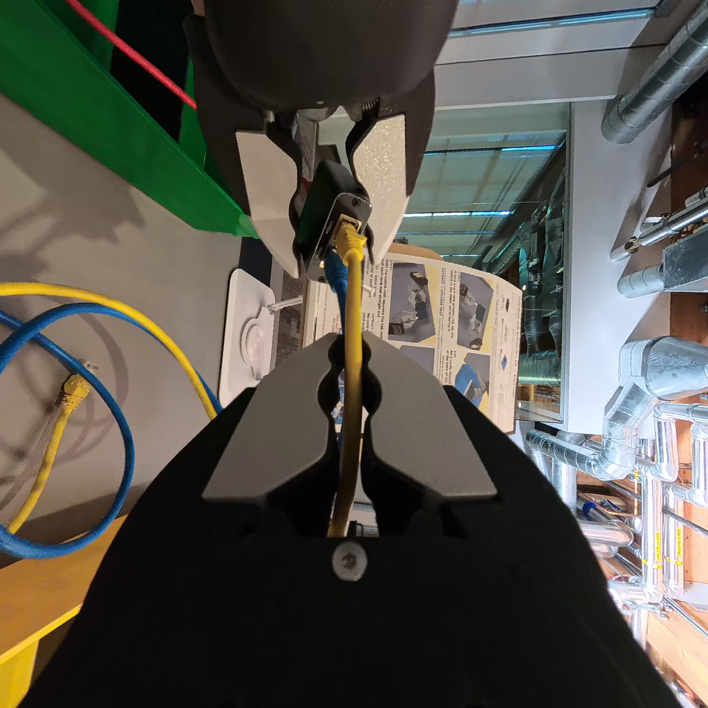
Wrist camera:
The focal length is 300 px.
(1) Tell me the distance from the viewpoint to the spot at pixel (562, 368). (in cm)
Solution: 260.6 cm
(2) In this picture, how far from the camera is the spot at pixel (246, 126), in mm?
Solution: 128 mm
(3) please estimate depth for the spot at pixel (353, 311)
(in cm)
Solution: 11.7 cm
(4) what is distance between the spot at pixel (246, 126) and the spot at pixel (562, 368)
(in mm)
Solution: 3118 mm
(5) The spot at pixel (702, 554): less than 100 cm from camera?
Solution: No
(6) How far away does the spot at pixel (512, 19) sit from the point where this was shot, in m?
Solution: 2.407 m
